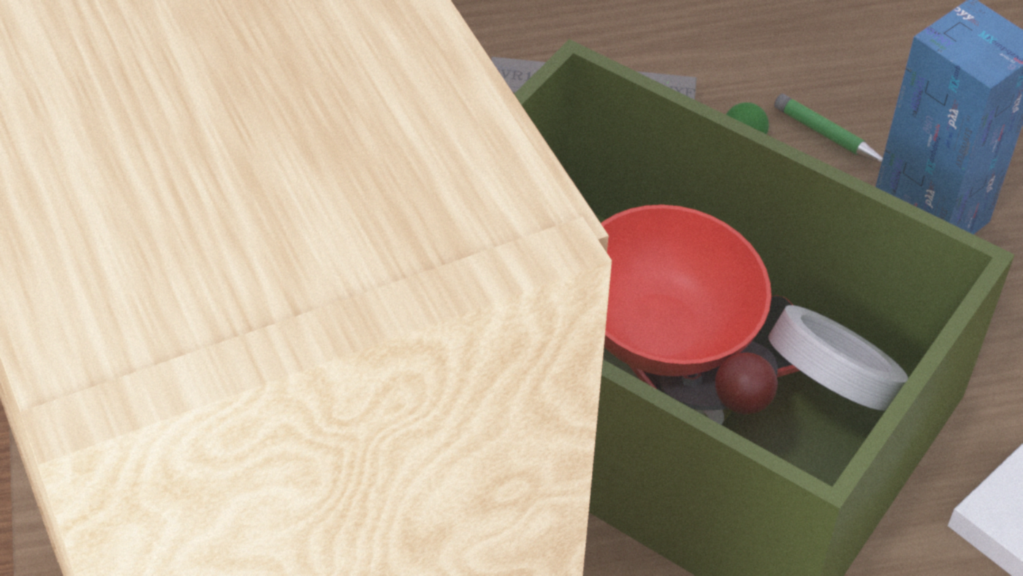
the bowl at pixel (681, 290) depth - 1.33 meters
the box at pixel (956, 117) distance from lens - 1.37 meters
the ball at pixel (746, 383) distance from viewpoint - 1.21 meters
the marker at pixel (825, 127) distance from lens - 1.56 meters
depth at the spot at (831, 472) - 1.34 meters
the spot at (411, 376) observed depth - 0.47 meters
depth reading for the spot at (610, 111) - 1.40 meters
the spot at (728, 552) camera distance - 1.23 meters
